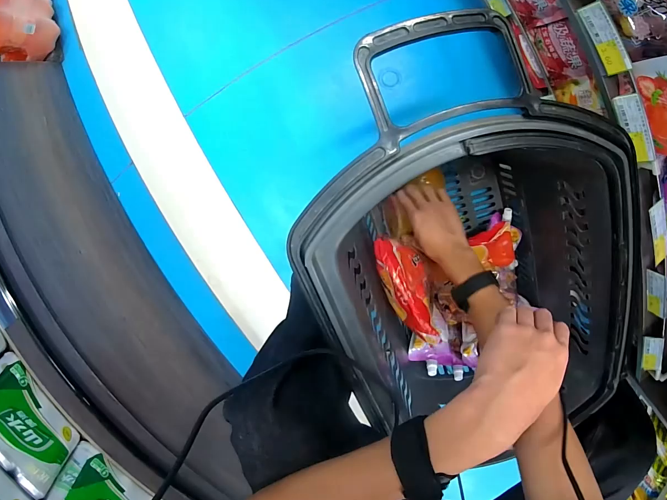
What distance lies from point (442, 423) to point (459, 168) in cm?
48.2

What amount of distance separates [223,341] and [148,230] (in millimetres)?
323

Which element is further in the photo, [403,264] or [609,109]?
[403,264]

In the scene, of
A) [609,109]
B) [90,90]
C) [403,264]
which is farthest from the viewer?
[90,90]

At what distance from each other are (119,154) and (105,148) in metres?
0.049

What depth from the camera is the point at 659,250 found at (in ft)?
0.933

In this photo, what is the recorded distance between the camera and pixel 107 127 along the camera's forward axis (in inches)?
25.70

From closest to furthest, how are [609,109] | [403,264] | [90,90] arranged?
[609,109], [403,264], [90,90]

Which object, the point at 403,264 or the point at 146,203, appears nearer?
the point at 403,264

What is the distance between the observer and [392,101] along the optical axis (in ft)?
1.971

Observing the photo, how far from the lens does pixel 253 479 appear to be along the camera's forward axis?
26.1cm

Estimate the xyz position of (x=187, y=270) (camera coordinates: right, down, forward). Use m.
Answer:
(-0.344, 0.048, 0.751)

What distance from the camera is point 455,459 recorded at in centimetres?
18.2

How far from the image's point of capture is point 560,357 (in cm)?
21.7

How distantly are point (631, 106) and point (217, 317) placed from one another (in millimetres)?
869

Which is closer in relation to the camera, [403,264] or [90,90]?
[403,264]

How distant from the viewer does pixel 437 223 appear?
0.488 m

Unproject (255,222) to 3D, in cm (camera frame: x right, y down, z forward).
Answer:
(-16.4, -5.7, 69.9)

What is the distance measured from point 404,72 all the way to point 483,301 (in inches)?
17.57

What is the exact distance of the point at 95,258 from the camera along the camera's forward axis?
56.9cm

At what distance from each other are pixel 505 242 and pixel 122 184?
0.830m

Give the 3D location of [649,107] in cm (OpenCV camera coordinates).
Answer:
(34.1, -16.0, 22.6)

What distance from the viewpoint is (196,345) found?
2.487 feet
